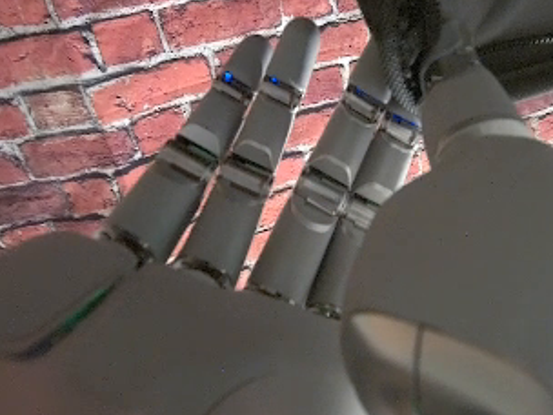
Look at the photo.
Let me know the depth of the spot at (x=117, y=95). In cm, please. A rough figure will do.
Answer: 64
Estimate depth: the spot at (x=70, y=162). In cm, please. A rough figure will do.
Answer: 69
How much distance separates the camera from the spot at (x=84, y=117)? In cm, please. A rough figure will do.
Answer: 65
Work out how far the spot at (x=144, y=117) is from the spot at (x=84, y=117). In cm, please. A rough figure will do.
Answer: 8
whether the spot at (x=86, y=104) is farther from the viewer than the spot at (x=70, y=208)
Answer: no
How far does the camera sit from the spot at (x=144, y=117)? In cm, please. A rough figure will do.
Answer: 67
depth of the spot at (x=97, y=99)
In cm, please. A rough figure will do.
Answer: 63
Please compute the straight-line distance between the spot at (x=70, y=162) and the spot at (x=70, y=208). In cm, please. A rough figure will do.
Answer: 8
